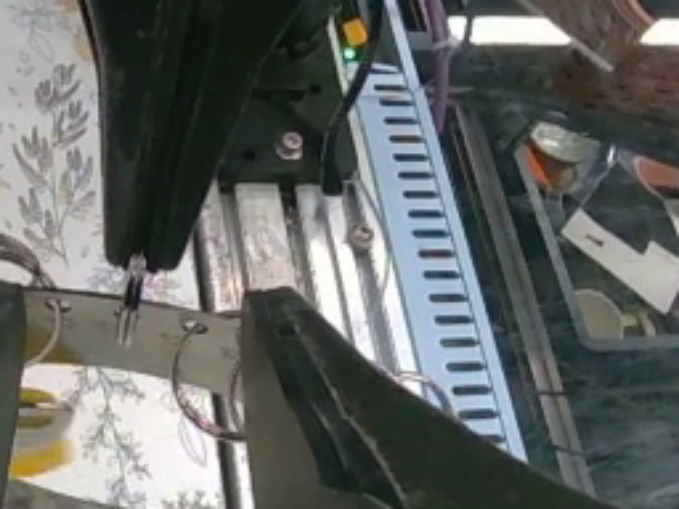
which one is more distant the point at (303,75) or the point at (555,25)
point at (555,25)
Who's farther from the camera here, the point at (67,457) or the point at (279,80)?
point at (279,80)
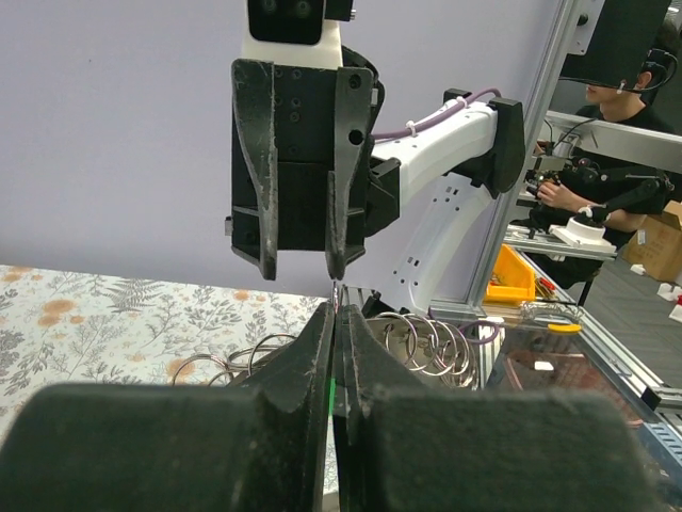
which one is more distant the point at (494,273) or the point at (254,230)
point at (494,273)
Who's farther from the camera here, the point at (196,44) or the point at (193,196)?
point at (193,196)
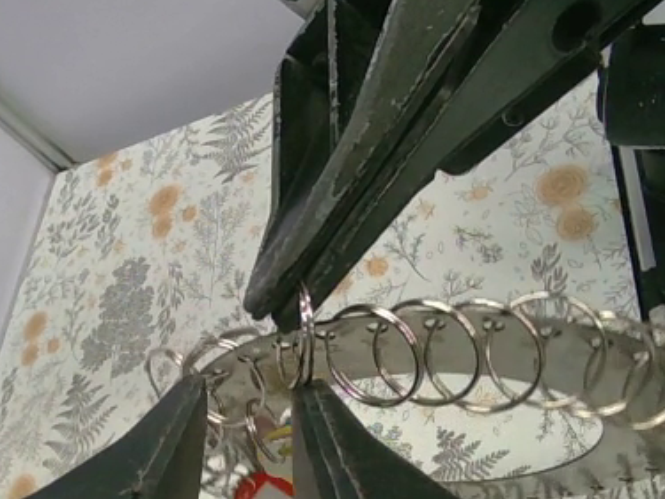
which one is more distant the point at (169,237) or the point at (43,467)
point at (169,237)
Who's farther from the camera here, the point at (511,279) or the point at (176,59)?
point at (176,59)
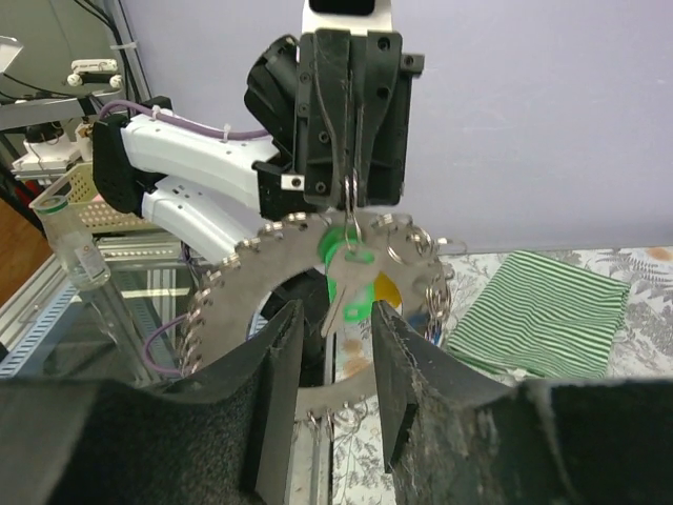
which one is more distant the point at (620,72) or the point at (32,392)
point at (620,72)
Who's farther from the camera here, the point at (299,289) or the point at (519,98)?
point at (519,98)
